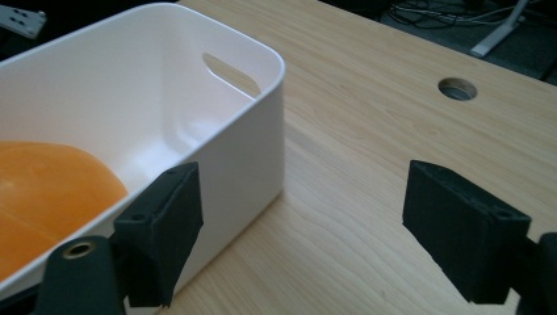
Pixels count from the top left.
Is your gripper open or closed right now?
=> Open
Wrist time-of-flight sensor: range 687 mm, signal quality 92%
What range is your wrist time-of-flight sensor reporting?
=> 687 mm
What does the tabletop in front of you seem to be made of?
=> Light-coloured wood or wood laminate
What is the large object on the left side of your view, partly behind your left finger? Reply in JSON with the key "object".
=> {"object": "white storage bin"}
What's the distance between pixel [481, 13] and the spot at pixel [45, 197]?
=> Approximately 229.5 centimetres.
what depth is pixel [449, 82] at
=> Approximately 40.7 centimetres.
